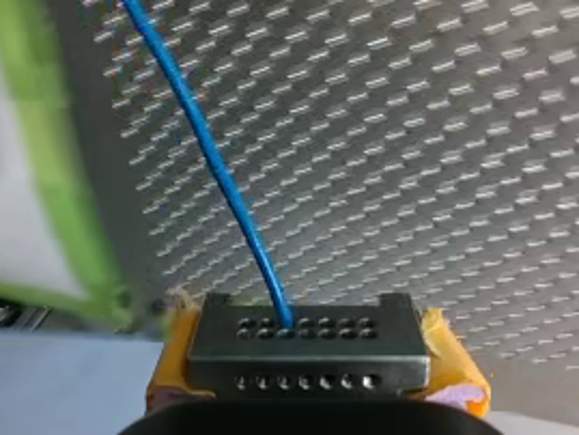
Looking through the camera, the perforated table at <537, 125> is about 30.6 cm away.
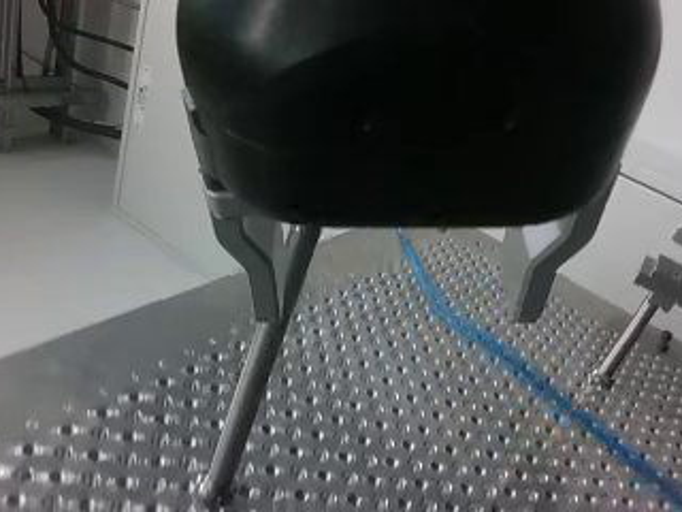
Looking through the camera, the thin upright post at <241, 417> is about 27.9 cm away.
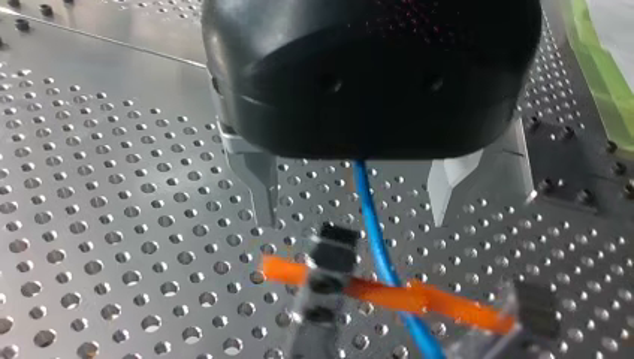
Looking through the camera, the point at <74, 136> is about 29.2 cm away.
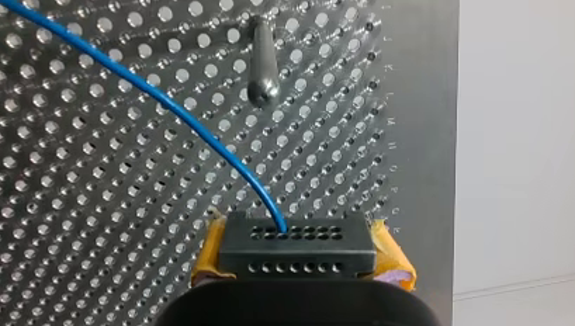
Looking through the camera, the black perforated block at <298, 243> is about 11.2 cm away.
